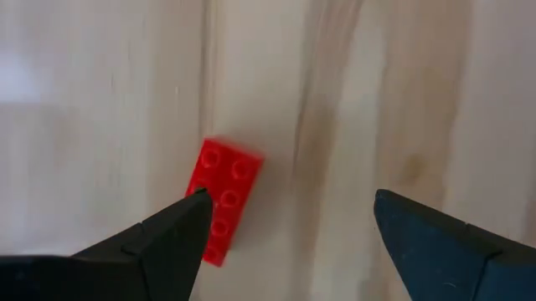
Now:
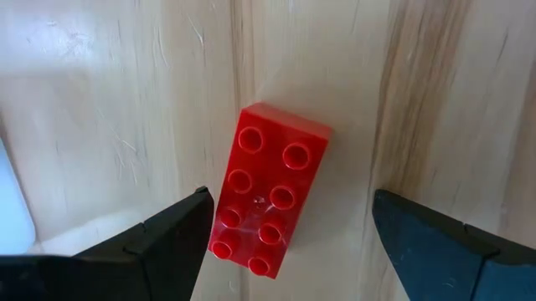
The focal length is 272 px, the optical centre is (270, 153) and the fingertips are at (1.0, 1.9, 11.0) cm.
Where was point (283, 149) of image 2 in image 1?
[232, 164]
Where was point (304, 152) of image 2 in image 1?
[246, 167]
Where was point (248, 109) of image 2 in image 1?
[209, 138]
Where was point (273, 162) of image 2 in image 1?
[225, 174]
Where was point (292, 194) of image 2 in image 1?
[237, 196]
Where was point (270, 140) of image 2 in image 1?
[224, 159]
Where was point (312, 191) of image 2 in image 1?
[251, 196]
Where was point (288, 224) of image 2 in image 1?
[233, 220]
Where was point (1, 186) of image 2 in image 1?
out of view
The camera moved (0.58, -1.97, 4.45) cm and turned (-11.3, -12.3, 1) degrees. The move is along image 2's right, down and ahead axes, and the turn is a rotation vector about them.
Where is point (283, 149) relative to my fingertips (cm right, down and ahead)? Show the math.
Same point in image 1: (232, 164)
Lens distortion: small
Corrected for the turn = (232, 164) rotated by (11.3, 12.3, -1) degrees = (290, 110)
Shift in y = 110 − 149 = -39 px
Pixels from centre = 110 − 153 = -43 px
Depth = (focal length × move down − pixels from centre × move ahead) / shift = (272 × (-1.97) − (-43) × 4.45) / (-39) = (-535.84 − (-191.35)) / (-39) = -344.49 / (-39) = 8.8 cm
Right of the camera = (x − centre x) × depth / focal length = (283 − 270) × 8.8 / 272 = 0.4 cm
Down from the camera = (y − centre y) × depth / focal length = (149 − 153) × 8.8 / 272 = -0.1 cm
Offset = (right, down, depth) − fingertips = (0.4, -0.1, 8.8) − (1.0, 1.9, 11.0) = (-0.6, -2.0, -2.2) cm
Between the fingers? no
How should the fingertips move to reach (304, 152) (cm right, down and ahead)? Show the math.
Same point in image 1: (246, 167)
Lens distortion: small
Corrected for the turn = (246, 167) rotated by (11.3, 12.3, -1) degrees = (305, 113)
Shift in y = 113 − 152 = -39 px
Pixels from centre = 113 − 153 = -40 px
Depth = (focal length × move down − pixels from centre × move ahead) / shift = (272 × (-1.97) − (-40) × 4.45) / (-39) = (-535.84 − (-178)) / (-39) = -357.84 / (-39) = 9.2 cm
Right of the camera = (x − centre x) × depth / focal length = (304 − 270) × 9.2 / 272 = 1.1 cm
Down from the camera = (y − centre y) × depth / focal length = (152 − 153) × 9.2 / 272 = 0.0 cm
Offset = (right, down, depth) − fingertips = (1.1, 0.0, 9.2) − (1.0, 1.9, 11.0) = (0.1, -1.9, -1.8) cm
Between the fingers? no
